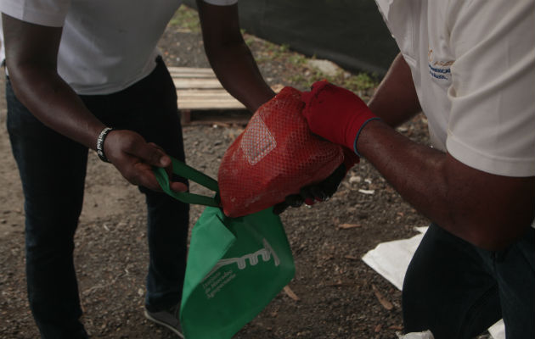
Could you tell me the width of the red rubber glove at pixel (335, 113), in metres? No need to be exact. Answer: 0.11
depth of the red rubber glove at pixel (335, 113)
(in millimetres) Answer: 1543
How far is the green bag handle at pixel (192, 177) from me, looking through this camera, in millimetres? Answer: 1701
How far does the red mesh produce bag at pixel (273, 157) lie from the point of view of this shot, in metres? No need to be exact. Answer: 1.63
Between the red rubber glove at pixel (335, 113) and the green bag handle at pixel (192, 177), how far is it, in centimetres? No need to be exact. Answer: 36
